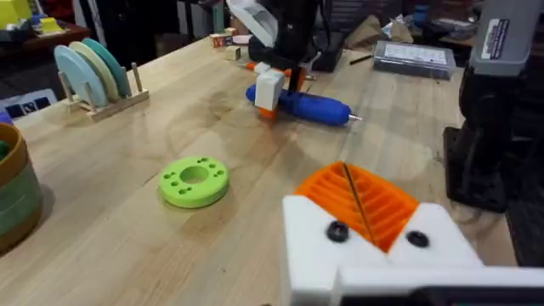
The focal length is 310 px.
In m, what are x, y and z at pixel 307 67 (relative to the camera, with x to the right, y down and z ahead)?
(0.066, -0.156, 0.544)

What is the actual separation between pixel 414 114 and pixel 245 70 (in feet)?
1.329

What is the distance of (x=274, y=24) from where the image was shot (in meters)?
0.524

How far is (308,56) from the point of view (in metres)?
0.515

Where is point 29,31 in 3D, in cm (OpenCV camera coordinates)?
(-95.5, -49.8, 123.0)

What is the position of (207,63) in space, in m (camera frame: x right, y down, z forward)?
(-0.160, -0.241, 0.804)

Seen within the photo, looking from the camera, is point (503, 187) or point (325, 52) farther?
point (325, 52)

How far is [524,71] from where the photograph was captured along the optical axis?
358mm

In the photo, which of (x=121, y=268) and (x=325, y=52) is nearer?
(x=121, y=268)

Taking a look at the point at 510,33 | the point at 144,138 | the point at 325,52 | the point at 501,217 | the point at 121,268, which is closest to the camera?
the point at 121,268

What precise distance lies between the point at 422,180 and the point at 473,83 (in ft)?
0.473

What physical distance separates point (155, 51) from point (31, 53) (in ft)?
4.285

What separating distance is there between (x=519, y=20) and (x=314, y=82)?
421mm

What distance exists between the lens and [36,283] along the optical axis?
298 millimetres

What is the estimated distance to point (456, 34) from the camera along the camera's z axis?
55.73 inches

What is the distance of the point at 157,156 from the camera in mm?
470

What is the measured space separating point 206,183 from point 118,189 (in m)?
0.119

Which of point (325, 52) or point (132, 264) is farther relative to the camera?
point (325, 52)

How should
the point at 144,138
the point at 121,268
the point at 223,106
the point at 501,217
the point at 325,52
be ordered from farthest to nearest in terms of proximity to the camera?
the point at 325,52 → the point at 223,106 → the point at 144,138 → the point at 501,217 → the point at 121,268

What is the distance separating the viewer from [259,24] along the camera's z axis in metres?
0.503

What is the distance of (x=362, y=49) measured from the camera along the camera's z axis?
96.1 centimetres

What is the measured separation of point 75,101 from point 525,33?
2.229ft

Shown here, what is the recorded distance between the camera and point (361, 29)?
1.055 meters
